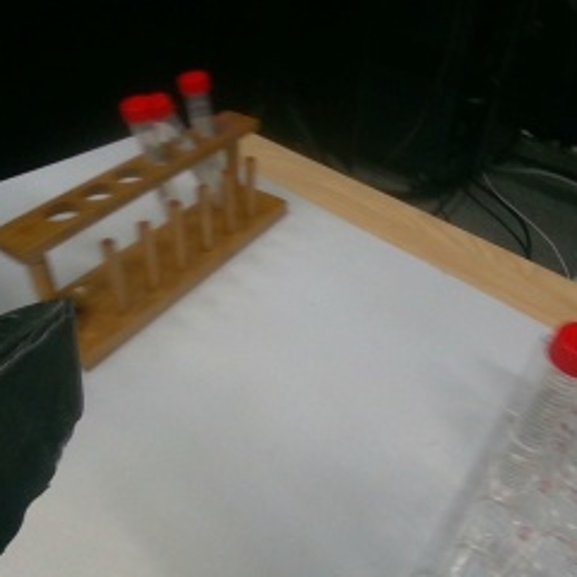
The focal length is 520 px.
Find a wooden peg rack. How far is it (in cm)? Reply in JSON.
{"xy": [147, 270], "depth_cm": 37.1}
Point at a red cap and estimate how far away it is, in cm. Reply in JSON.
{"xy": [575, 342], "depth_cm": 19.2}
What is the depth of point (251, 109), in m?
1.604
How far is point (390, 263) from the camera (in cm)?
43.9
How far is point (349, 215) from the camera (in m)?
0.533
